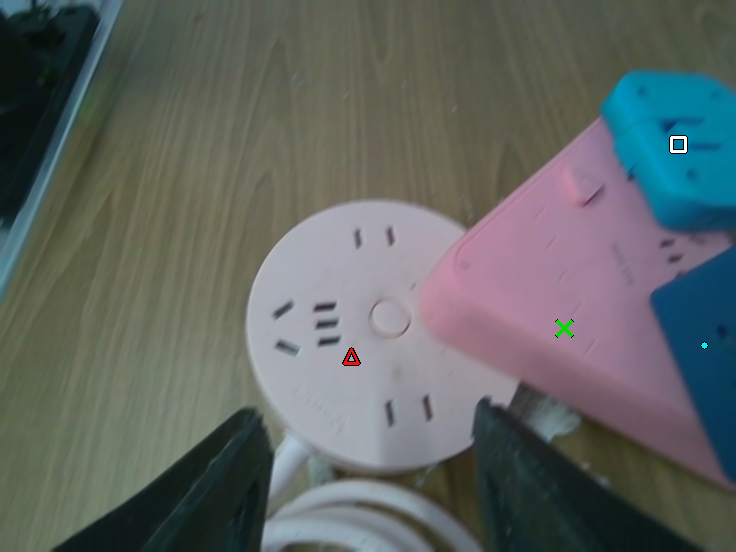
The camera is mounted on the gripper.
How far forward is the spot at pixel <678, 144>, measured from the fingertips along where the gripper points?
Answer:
~9.5 cm.
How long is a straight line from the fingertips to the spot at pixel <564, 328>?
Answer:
~7.3 cm.
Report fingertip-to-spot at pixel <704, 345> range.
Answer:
~9.9 cm.
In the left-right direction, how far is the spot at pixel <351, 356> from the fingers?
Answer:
0.7 cm to the left.
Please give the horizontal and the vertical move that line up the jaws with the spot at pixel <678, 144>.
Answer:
11.1 cm to the right and 4.4 cm up.
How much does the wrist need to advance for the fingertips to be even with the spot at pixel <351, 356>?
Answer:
~5.3 cm.
